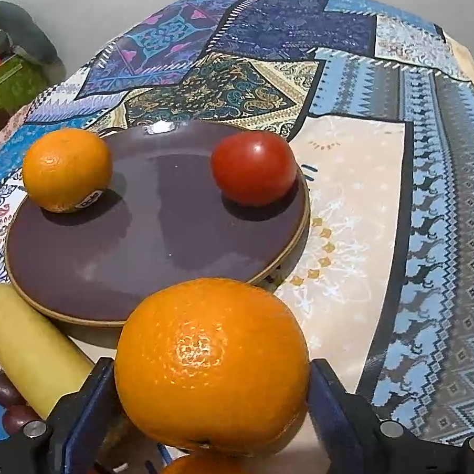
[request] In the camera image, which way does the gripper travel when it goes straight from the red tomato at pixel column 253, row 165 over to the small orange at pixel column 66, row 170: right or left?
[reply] Left.
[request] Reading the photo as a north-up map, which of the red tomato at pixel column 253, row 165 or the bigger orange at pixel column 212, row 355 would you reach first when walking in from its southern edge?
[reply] The bigger orange.
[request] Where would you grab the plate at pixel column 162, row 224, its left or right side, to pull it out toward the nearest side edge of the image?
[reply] Left.
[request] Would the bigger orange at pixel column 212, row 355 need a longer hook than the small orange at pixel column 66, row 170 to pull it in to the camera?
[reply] No.
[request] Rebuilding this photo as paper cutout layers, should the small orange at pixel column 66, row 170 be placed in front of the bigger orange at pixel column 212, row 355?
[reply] No.
